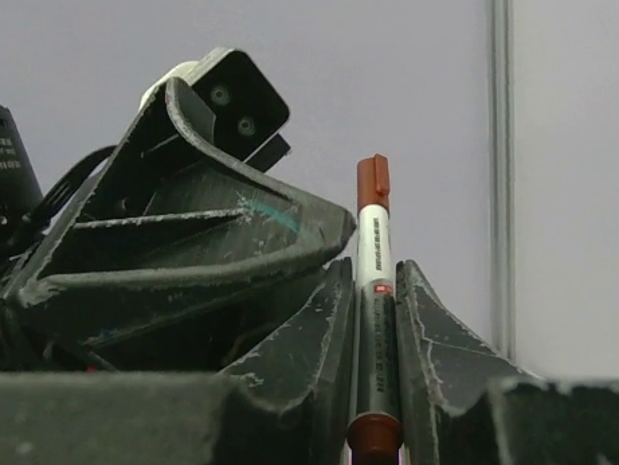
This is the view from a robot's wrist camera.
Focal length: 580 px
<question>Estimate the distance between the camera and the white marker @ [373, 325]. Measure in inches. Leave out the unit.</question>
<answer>4.9</answer>
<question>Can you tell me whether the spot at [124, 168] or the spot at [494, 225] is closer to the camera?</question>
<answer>spot at [124, 168]</answer>
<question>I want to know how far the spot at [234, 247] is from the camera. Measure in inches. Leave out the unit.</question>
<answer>5.7</answer>
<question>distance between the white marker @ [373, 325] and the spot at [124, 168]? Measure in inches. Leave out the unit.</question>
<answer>3.9</answer>
